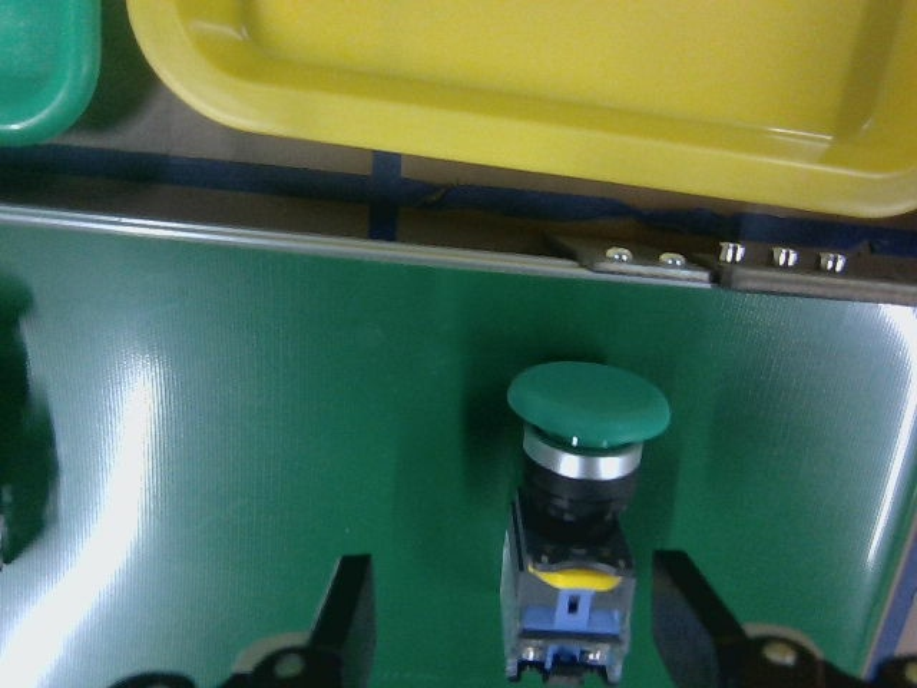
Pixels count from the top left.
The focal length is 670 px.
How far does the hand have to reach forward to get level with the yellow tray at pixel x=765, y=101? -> 8.1 centimetres
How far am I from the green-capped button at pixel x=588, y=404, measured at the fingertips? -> 4.7 centimetres
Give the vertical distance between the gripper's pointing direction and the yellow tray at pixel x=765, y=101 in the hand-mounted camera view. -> 13.2 centimetres up
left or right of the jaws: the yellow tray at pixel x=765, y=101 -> right
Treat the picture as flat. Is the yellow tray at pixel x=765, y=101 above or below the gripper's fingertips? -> above
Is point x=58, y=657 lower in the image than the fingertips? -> yes
